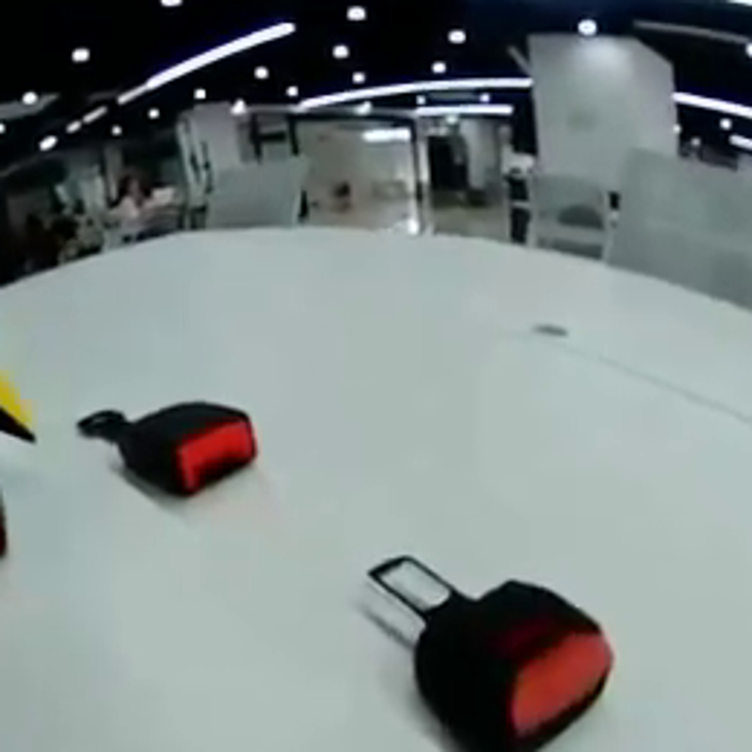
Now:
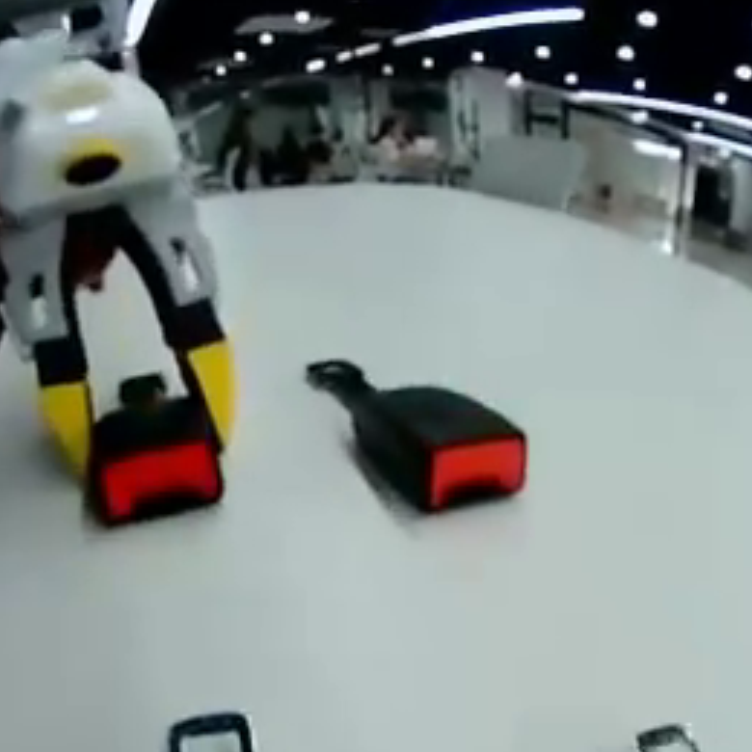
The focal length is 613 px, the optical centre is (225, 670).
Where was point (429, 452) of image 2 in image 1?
[175, 449]
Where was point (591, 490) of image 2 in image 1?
[318, 440]
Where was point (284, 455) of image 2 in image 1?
[73, 491]
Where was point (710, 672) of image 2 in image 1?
[436, 525]
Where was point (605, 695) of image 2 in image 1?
[348, 564]
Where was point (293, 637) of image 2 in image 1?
[106, 602]
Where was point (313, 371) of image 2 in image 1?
[83, 425]
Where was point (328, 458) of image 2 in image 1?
[104, 484]
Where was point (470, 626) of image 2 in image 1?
[233, 555]
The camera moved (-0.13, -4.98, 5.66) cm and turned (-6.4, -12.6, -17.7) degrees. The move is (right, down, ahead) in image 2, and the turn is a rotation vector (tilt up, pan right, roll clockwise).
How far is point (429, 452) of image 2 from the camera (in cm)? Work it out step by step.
Match in image 1: (175, 449)
Lens distortion: too large to triangulate
Estimated depth ≈ 19.9 cm
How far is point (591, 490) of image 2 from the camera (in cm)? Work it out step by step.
Match in image 1: (318, 440)
Lens distortion: too large to triangulate
Estimated depth ≈ 22.5 cm
